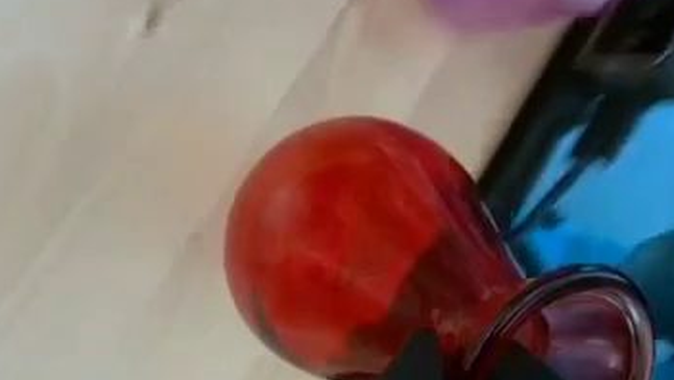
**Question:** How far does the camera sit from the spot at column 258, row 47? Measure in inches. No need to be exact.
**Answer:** 9 inches

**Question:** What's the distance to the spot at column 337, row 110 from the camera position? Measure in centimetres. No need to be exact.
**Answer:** 25 centimetres

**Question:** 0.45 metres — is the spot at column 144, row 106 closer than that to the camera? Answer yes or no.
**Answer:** yes

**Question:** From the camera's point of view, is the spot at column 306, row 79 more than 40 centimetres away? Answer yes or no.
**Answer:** no

